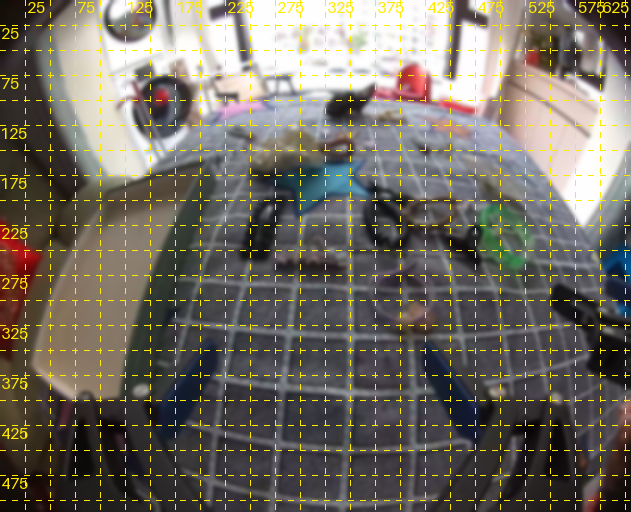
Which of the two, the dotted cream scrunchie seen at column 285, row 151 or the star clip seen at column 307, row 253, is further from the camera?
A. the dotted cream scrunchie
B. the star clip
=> A.
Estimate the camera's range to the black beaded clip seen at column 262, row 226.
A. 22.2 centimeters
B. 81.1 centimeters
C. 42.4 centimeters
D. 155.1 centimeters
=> A.
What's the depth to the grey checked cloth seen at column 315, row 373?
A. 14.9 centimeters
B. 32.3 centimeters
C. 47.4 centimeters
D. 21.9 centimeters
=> A.
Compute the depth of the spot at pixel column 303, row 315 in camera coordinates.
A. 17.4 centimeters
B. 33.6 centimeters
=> A.
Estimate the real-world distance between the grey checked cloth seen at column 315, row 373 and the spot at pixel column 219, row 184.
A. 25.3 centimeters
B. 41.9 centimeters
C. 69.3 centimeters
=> A.
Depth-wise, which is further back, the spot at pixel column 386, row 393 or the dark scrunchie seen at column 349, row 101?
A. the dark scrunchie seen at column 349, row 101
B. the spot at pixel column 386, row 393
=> A.
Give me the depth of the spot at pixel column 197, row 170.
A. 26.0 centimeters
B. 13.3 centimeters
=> A.
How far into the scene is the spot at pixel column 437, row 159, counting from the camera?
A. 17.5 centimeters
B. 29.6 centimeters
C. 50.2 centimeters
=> B.
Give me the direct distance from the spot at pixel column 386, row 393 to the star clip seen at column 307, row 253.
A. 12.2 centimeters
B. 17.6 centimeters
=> A.
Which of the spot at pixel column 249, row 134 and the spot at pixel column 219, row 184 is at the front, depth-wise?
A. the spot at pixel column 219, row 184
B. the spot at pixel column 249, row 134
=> A.
